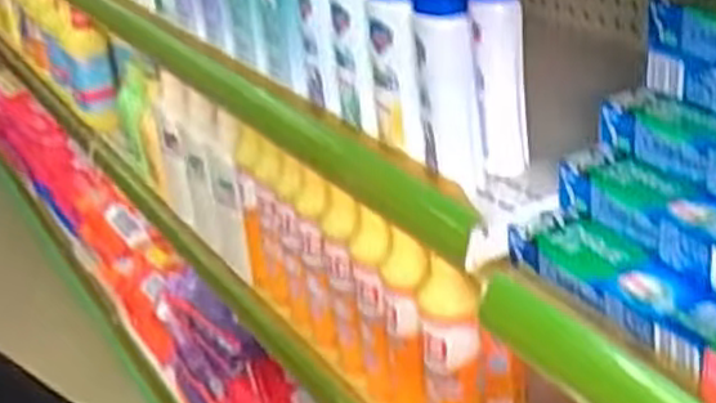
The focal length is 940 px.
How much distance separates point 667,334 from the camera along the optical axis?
0.51 meters

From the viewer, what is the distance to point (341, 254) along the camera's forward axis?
3.028 ft

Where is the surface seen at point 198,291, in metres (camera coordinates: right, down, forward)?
(-0.250, 0.146, 1.587)

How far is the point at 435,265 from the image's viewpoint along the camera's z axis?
77.9cm

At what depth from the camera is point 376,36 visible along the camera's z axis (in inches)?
27.53

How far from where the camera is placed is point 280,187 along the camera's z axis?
3.392 ft

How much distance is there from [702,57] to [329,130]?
13.19 inches

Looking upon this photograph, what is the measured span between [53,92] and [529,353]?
1530 millimetres

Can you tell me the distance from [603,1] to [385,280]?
0.37 meters

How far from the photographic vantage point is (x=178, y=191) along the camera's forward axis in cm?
136.5

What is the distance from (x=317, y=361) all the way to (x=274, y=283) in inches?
4.49

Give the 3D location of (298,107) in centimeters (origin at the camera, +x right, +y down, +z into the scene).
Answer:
(-5.1, -8.5, 86.1)

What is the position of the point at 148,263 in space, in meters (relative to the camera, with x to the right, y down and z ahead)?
(-0.384, 0.116, 1.860)

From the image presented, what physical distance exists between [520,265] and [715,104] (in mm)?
171

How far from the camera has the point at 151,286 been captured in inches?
70.08

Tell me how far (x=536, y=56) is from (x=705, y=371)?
629 millimetres

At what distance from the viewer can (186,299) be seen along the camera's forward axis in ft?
5.39

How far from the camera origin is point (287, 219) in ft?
3.38
